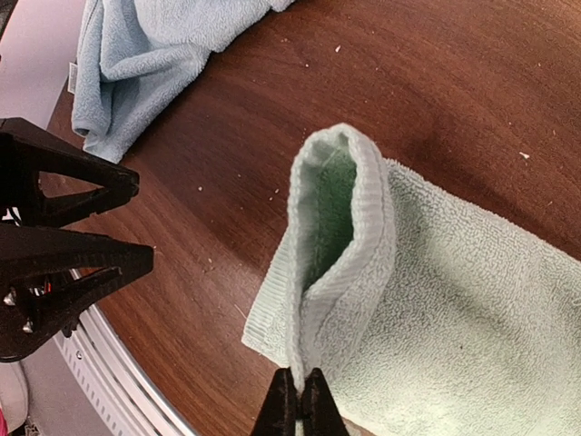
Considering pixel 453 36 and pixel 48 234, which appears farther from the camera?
pixel 453 36

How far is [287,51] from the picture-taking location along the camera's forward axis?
18.0 cm

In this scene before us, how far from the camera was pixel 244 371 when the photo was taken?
180mm

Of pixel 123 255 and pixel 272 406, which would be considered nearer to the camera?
pixel 272 406

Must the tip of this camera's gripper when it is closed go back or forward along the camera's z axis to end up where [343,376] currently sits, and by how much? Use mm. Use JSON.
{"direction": "forward", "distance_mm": 41}

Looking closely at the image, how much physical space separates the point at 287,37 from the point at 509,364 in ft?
0.735

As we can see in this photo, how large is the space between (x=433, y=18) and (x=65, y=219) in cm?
23.9

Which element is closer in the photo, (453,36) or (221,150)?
(453,36)

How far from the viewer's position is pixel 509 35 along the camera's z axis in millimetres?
124

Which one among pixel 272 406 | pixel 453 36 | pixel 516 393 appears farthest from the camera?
pixel 453 36

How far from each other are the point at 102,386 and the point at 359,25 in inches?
15.51

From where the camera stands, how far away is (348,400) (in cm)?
13.4

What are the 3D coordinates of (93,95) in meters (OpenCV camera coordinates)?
(-0.169, -0.101, 0.206)

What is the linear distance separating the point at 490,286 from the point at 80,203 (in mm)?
203

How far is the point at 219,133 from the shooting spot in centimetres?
19.7

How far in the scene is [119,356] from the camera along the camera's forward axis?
0.772 ft

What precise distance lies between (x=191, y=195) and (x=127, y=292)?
0.109 metres

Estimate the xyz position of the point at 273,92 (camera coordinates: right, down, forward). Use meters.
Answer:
(-0.013, -0.078, 0.182)

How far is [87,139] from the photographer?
0.755ft

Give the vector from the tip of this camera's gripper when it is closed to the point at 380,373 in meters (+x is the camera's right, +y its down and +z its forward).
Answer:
(0.039, 0.020, 0.037)

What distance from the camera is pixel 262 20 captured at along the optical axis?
0.623ft

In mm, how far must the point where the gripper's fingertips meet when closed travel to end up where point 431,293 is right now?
68

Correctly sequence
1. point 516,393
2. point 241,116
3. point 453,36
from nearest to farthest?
point 516,393 < point 453,36 < point 241,116

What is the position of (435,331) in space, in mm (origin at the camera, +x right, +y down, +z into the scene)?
(62, 51, 120)

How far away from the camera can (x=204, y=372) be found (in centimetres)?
19.4

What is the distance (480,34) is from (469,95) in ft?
0.141

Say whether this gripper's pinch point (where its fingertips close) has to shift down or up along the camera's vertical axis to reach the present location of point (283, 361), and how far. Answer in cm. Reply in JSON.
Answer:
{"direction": "down", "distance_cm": 2.8}
